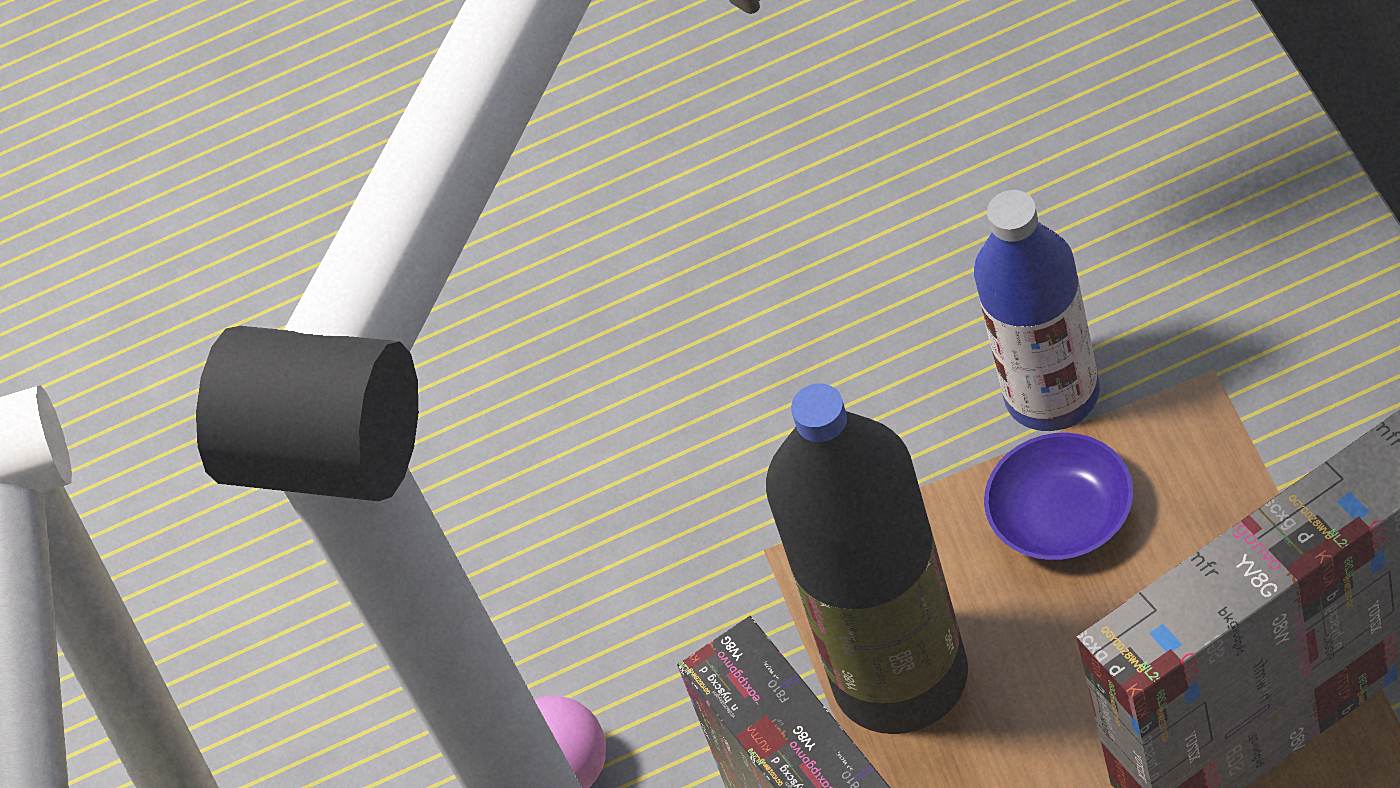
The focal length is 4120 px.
Is the bowl located at (1058, 496) less than 3.7 m from the camera? -> yes
Next, the distance between the bottle located at (1035, 317) and the point at (890, 719). Answer in m. -> 0.27
Report the depth value at the bottle located at (1035, 317). Answer in m. -> 2.59
Looking at this photo, what's the depth of the point at (890, 719)? Answer in m. -> 2.58
How far is the point at (527, 427) away from the bowl located at (1058, 496)? Answer in m. -> 0.37
How distant is the point at (66, 737) from the point at (364, 746)? Answer in m. -> 0.21
Compare the depth of the point at (465, 105) and the point at (66, 737); which is closer to the camera? -> point at (465, 105)
